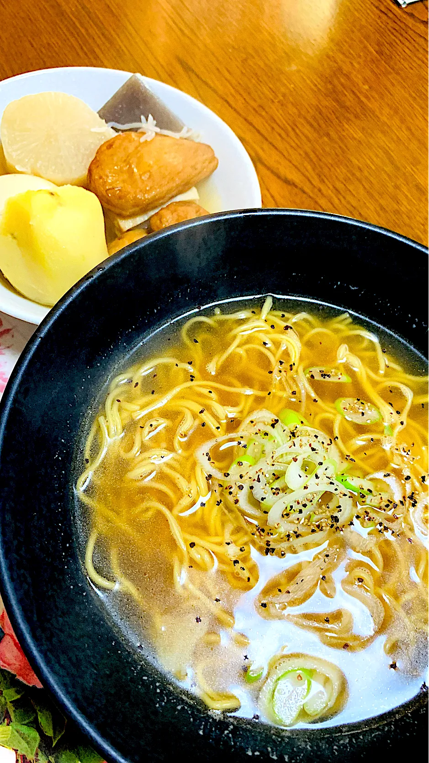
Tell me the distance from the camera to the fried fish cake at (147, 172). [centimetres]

~40.9 cm

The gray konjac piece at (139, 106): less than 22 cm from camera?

no

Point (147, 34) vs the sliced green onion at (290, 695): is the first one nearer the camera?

no

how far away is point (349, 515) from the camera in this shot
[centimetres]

~35.8 cm

